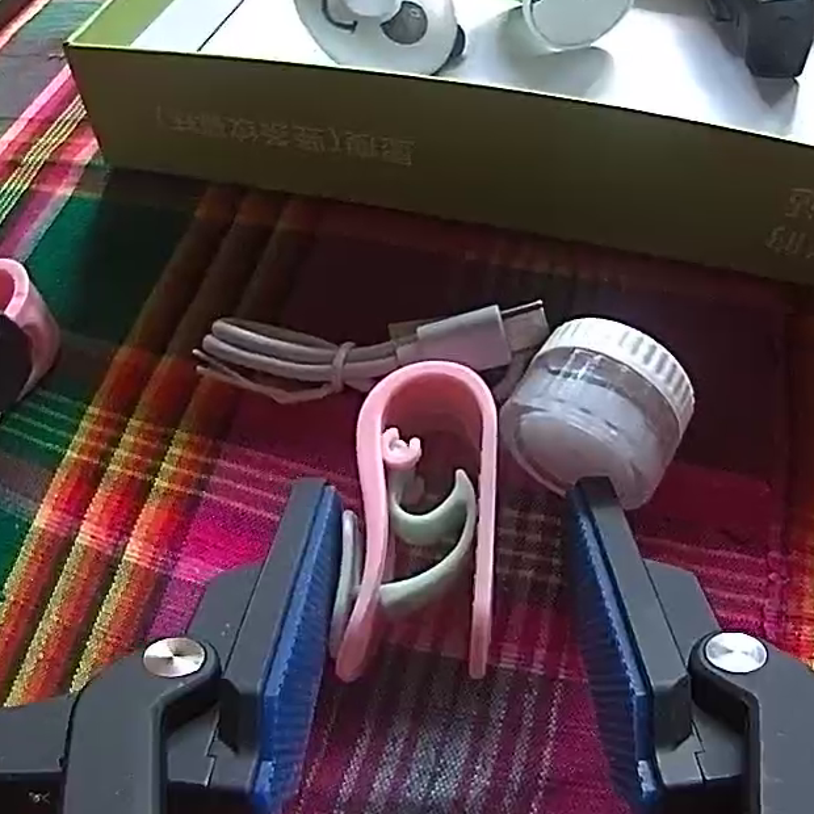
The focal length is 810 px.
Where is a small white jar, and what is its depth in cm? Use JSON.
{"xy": [601, 411], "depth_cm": 11.5}
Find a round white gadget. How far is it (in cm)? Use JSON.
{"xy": [378, 11], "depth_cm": 19.1}
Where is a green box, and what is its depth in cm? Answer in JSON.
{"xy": [582, 194], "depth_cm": 15.4}
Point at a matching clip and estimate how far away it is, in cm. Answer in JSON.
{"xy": [424, 510], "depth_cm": 12.1}
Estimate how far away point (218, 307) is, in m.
0.160
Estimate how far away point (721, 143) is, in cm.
13.5
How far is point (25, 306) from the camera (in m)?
0.141
